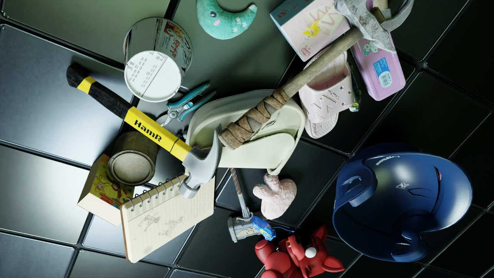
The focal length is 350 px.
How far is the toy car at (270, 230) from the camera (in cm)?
84.3
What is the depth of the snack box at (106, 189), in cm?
72.3
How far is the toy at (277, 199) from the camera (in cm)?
82.9
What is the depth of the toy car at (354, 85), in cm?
71.6
